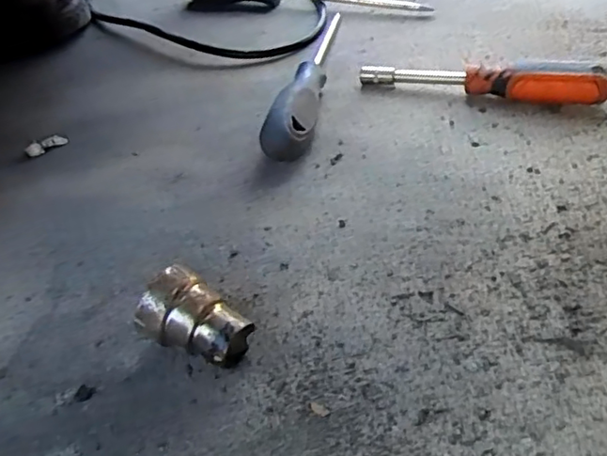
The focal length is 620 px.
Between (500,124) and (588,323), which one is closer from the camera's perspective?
(588,323)

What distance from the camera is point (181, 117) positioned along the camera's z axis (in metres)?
0.440

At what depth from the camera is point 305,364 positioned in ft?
0.897

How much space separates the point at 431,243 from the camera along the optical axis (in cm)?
32.0

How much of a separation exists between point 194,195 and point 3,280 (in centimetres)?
11.5

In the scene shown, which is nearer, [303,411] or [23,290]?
[303,411]

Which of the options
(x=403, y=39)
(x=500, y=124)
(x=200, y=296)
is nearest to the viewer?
(x=200, y=296)

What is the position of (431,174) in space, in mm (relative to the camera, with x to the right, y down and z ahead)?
(75, -32, 362)

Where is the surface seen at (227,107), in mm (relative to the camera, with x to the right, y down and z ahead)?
(-55, -87, 444)

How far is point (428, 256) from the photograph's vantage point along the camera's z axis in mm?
315

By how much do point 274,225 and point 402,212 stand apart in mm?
71

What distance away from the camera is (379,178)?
14.34 inches

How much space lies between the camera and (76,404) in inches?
10.59

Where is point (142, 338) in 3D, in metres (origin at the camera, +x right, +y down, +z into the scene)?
(-0.077, 0.052, 0.295)

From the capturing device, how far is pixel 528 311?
282 millimetres

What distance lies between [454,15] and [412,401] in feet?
1.226

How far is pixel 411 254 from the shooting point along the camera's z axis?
316mm

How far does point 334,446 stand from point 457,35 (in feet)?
1.171

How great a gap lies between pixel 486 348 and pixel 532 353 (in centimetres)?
1.9

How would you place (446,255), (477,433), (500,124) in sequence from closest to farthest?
(477,433) → (446,255) → (500,124)

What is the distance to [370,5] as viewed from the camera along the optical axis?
21.27 inches

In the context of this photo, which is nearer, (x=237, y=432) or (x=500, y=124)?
(x=237, y=432)

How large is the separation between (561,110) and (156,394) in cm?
30.2
